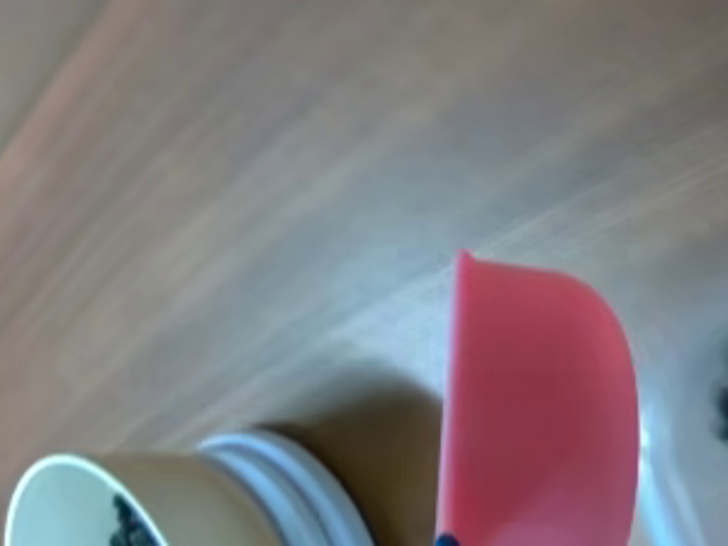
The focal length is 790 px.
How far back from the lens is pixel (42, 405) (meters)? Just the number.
0.579
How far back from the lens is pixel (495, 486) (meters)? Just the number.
0.115
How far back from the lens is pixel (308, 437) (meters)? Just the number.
0.389
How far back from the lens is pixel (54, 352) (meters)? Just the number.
0.558
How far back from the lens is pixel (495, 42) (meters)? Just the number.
0.296
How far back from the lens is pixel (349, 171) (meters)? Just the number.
0.353
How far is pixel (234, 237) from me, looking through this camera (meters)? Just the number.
0.413
